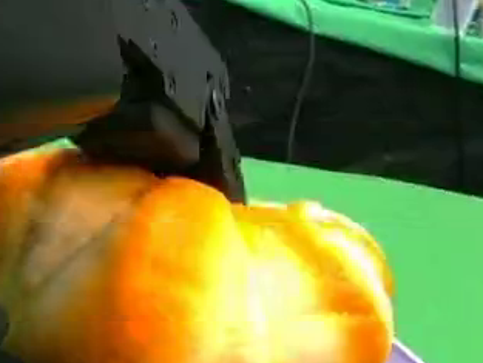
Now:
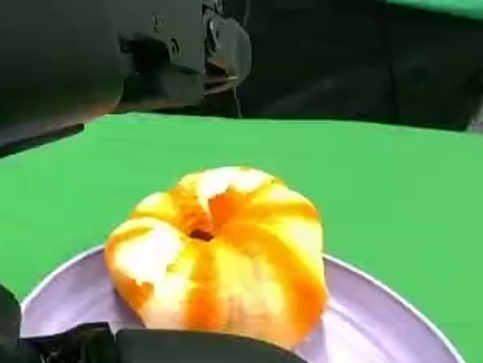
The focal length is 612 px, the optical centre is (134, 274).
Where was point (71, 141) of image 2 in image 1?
hidden
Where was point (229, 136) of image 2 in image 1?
[256, 178]
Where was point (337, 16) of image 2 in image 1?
[404, 88]
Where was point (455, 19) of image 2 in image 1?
out of view
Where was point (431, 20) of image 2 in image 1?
out of view
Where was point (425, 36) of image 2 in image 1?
out of view
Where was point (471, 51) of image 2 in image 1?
out of view
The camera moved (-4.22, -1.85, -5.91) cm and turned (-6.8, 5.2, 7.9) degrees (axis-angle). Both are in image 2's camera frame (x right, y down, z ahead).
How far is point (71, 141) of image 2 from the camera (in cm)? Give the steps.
In image 1: hidden, so can't triangulate
Depth by eye ≈ 47.5 cm
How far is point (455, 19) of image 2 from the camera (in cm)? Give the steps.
In image 1: out of view, so can't triangulate
Depth by eye ≈ 83.1 cm
